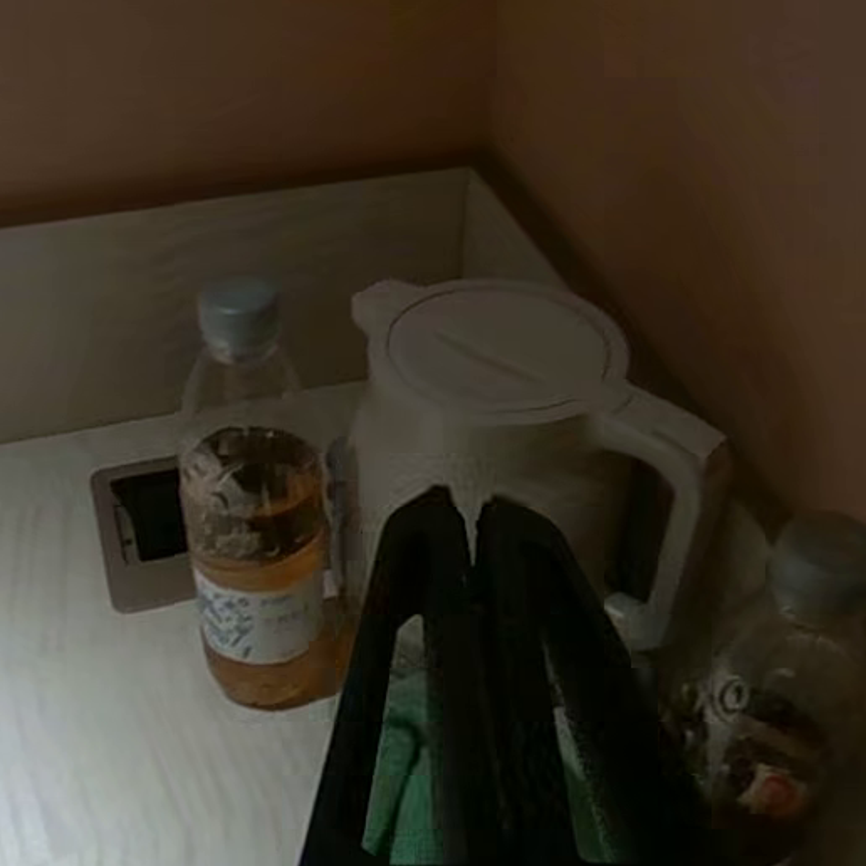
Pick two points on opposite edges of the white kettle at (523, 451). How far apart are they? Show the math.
Real span ≈ 16.4 cm
Edges: (359, 412), (721, 499)
Span in the image = √((721 - 359)² + (499 - 412)²) = 372 px
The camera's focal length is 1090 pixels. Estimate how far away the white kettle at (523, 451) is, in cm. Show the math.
Depth = focal length · real span / span in the image = 1090 · 16.4 / 372 = 48.1 cm
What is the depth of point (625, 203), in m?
0.53
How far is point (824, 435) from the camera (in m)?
0.42
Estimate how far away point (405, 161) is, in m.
0.68
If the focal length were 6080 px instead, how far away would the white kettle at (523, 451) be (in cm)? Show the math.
Depth = focal length · real span / span in the image = 6080 · 16.4 / 372 = 268.0 cm
